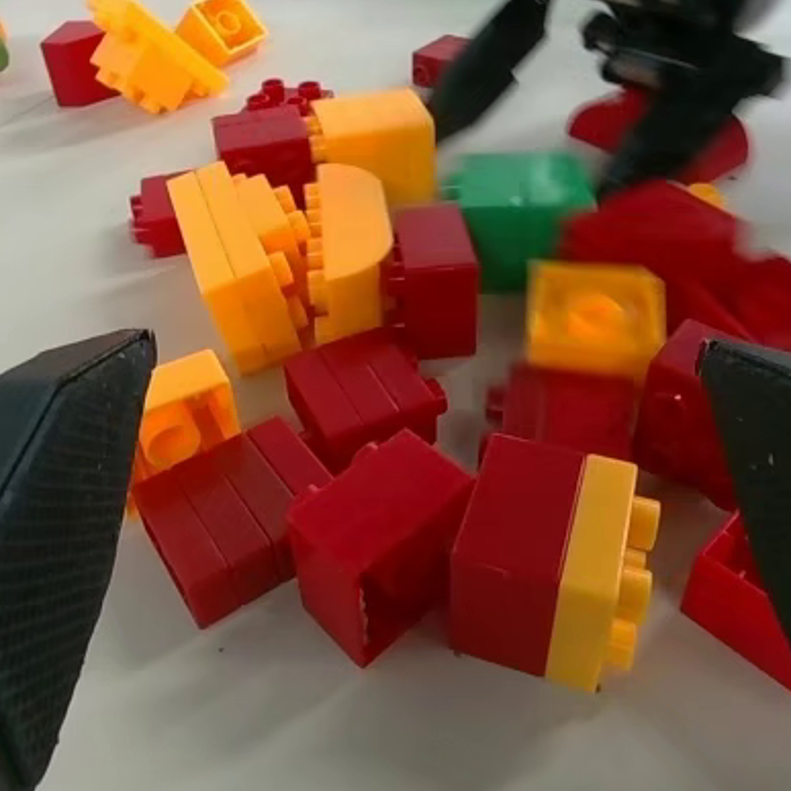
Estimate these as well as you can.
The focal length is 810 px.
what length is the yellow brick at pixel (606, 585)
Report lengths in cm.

4.2 cm.

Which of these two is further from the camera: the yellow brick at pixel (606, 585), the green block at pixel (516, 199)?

The green block.

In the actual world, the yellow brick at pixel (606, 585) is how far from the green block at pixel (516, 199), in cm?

12.7 cm.

